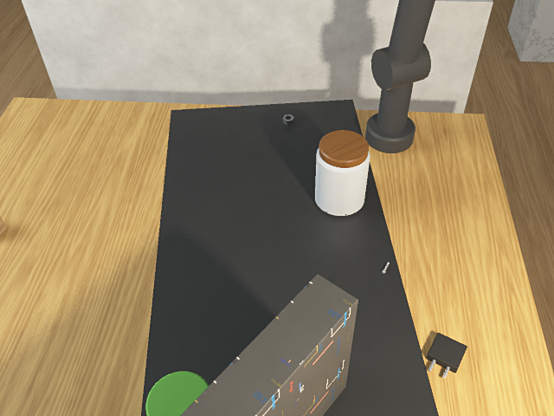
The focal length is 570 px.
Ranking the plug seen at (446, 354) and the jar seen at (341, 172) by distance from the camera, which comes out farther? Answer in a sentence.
In this photo, of the plug seen at (446, 354) and the jar seen at (341, 172), the more distant one is the jar.

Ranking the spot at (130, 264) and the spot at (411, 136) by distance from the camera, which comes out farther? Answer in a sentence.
In this photo, of the spot at (130, 264) and the spot at (411, 136), the more distant one is the spot at (411, 136).

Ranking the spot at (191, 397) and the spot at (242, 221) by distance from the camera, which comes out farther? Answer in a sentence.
In this photo, of the spot at (191, 397) and the spot at (242, 221), the more distant one is the spot at (242, 221).

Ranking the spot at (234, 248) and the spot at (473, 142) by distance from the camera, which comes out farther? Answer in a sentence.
In this photo, of the spot at (234, 248) and the spot at (473, 142), the more distant one is the spot at (473, 142).

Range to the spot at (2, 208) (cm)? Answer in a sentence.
From where the picture was taken, the spot at (2, 208) is about 95.7 centimeters away.

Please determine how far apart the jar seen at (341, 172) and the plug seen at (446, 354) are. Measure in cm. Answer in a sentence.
The plug seen at (446, 354) lies at a distance from the jar seen at (341, 172) of about 29.5 centimeters.

